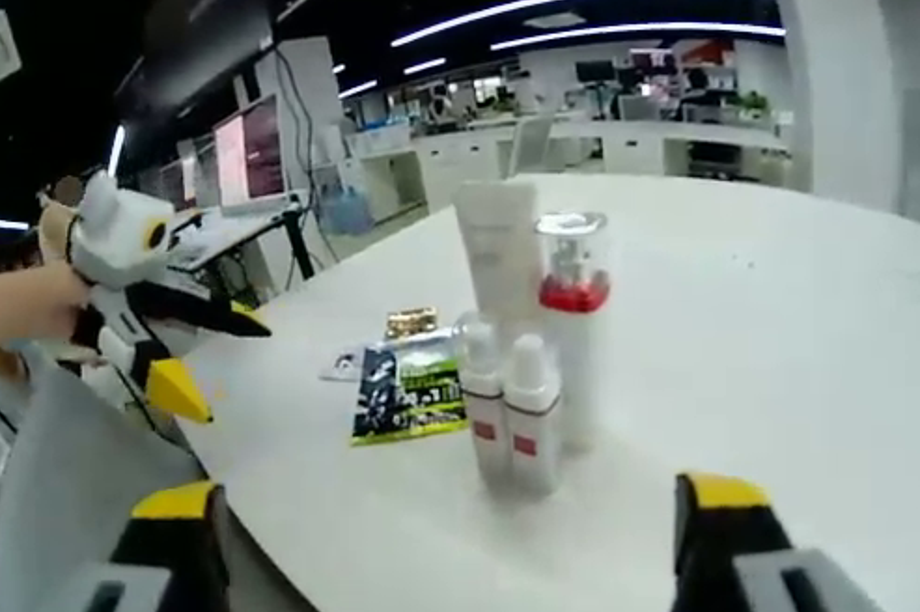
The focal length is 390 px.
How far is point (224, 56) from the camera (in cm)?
51.5
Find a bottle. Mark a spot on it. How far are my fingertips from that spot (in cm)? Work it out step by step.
Where the fingertips would meet: pixel (482, 468), depth ≈ 12.8 cm
Bottle: pixel (530, 375), depth ≈ 19.8 cm
Forward = object depth − fingertip depth = 19.8 − 12.8 = 7.0 cm
Right of the fingertips ≈ 3.1 cm
Down from the fingertips ≈ -2.1 cm
Total distance = √(forward² + right² + down²) = √(7.0² + 3.1² + (-2.1)²) = 7.9 cm
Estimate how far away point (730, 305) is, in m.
0.37
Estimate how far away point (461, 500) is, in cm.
24.7
